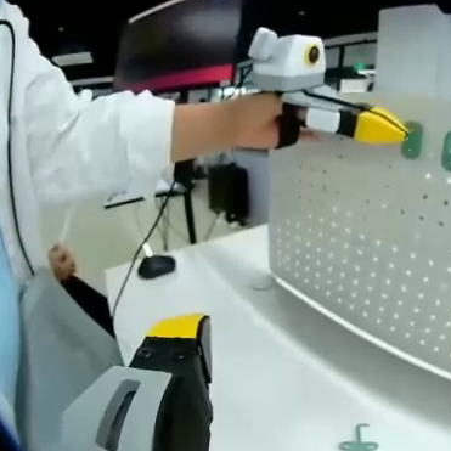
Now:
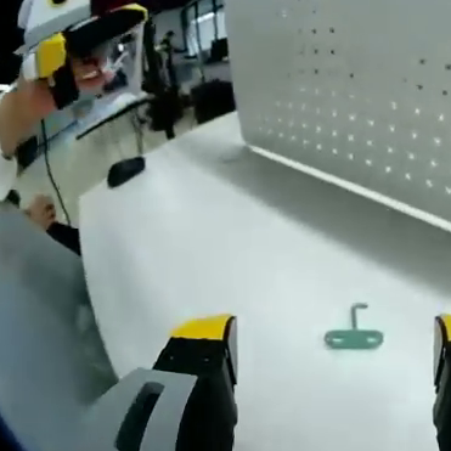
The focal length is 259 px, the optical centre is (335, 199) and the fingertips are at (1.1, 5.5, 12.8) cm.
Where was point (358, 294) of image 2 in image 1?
[362, 419]
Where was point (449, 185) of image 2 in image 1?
[443, 333]
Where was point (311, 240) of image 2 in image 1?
[326, 373]
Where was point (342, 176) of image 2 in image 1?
[355, 323]
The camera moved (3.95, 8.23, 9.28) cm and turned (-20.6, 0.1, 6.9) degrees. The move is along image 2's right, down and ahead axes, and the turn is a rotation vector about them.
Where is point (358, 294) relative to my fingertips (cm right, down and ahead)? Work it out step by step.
In image 1: (362, 419)
Lens distortion: too large to triangulate
Depth by eye: about 22.2 cm
Right of the camera: about 2.1 cm
Down from the camera: about 8.6 cm
From the fingertips = (right, down, depth) - fingertips = (2.1, 8.6, 22.2) - (1.1, 5.5, 12.8) = (1.0, 3.1, 9.4) cm
Is that point where the fingertips would close? no
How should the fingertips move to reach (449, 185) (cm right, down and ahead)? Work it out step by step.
In image 1: (443, 333)
Lens distortion: too large to triangulate
Depth by eye: about 25.5 cm
Right of the camera: about 12.1 cm
Down from the camera: about -1.4 cm
From the fingertips = (right, down, depth) - fingertips = (12.1, -1.4, 25.5) - (1.1, 5.5, 12.8) = (11.0, -6.9, 12.7) cm
Is that point where the fingertips would close? no
